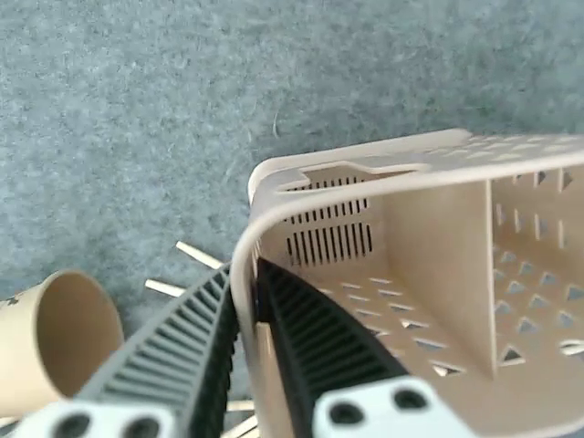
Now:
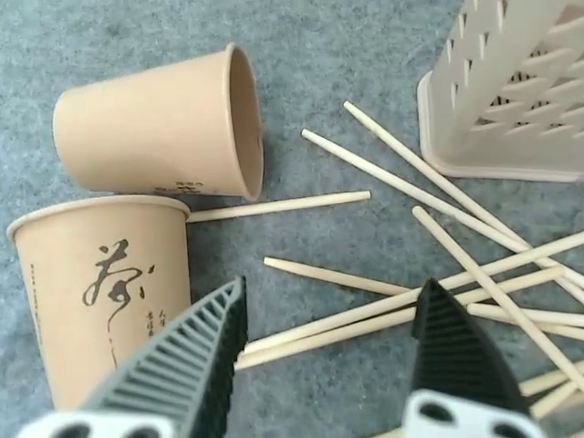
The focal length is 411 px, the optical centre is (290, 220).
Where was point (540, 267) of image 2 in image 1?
hidden
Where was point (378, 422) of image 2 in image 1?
out of view
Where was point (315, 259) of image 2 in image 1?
hidden
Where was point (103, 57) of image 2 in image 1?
out of view
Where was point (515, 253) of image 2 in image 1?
hidden
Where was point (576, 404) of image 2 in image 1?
out of view
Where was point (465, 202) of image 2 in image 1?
hidden
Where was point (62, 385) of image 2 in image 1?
out of view
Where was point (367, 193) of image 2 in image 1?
hidden
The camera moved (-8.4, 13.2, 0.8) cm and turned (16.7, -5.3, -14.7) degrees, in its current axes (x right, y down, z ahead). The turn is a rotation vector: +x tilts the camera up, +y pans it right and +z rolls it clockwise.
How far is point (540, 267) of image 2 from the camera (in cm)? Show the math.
Same point in image 1: hidden, so can't triangulate
Depth ≈ 19.8 cm
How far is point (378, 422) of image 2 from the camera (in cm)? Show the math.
Same point in image 1: out of view, so can't triangulate
Depth ≈ 18.6 cm
